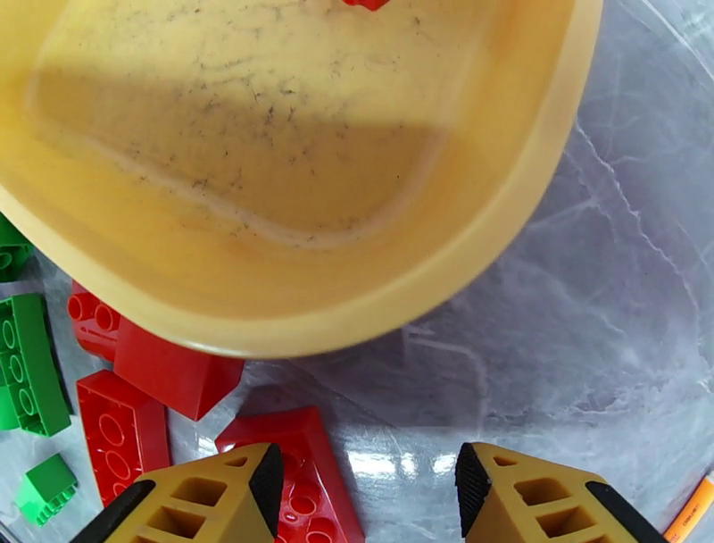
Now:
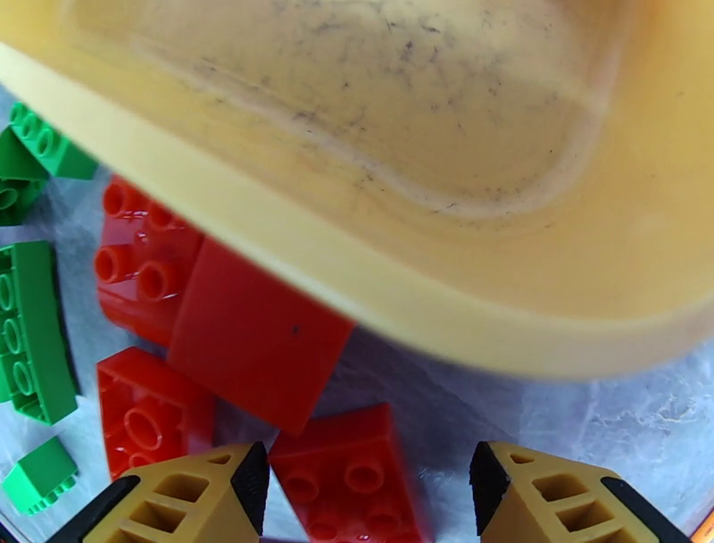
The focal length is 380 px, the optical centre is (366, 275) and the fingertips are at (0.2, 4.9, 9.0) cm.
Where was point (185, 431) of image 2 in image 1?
[136, 428]
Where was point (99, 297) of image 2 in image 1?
[76, 333]
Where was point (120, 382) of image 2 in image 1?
[93, 394]
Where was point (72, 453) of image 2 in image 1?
[71, 466]
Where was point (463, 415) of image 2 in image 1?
[353, 412]
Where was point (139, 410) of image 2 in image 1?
[107, 414]
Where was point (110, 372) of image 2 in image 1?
[86, 387]
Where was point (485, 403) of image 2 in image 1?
[372, 401]
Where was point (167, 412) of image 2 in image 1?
[123, 413]
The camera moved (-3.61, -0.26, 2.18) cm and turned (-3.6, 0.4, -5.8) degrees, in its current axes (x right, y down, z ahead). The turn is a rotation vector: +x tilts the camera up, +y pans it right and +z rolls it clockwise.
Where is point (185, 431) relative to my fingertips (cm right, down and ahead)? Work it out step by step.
Same point in image 1: (136, 428)
Lens distortion: too large to triangulate
Depth ≈ 8.2 cm
Right of the camera ≈ -4.6 cm
Down from the camera ≈ 4.0 cm
Offset = (right, down, depth) - fingertips = (-4.6, 4.0, 8.2) - (0.2, 4.9, 9.0) = (-4.8, -0.9, -0.8) cm
Would closing now pinch that exact spot? maybe
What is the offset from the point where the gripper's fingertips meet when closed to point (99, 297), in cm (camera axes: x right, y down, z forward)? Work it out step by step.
Same point in image 1: (76, 333)
Lens distortion: too large to triangulate
Depth ≈ 8.0 cm
Right of the camera ≈ -7.1 cm
Down from the camera ≈ 0.6 cm
Offset = (right, down, depth) - fingertips = (-7.1, 0.6, 8.0) - (0.2, 4.9, 9.0) = (-7.3, -4.3, -1.0) cm
Would closing now pinch that exact spot? no
